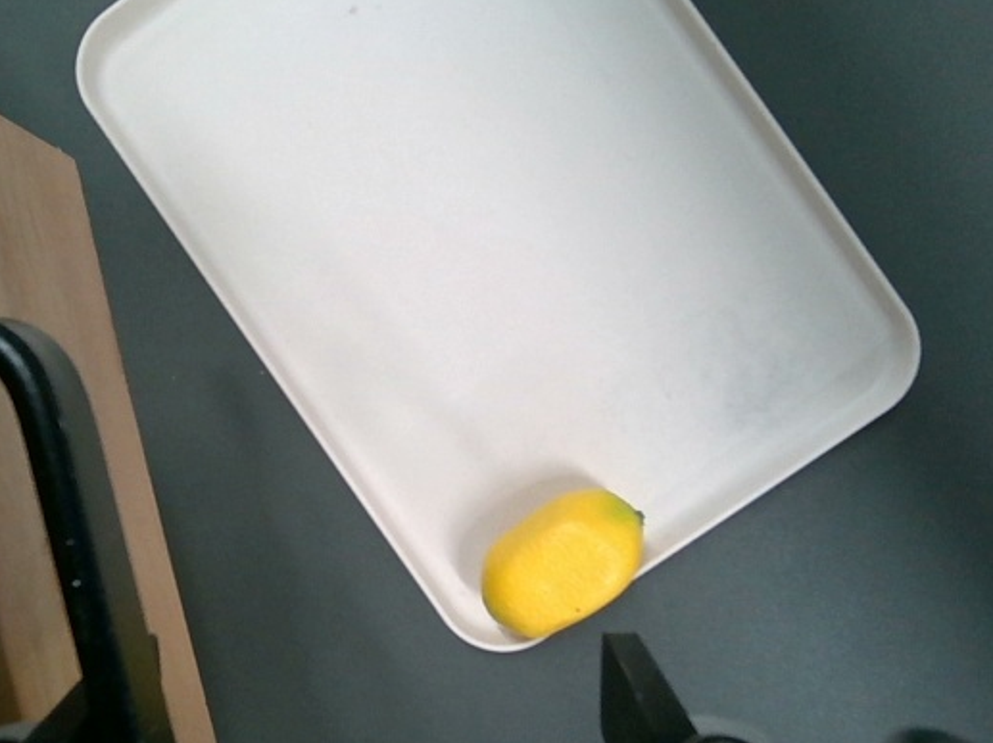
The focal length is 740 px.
viewer distance to the black handle at (70, 528)	10.9cm
left or right from the gripper to the black handle at (70, 528)	Left
wrist frame vert delta from the tool axis to the black handle at (70, 528)	Up: 3.9cm
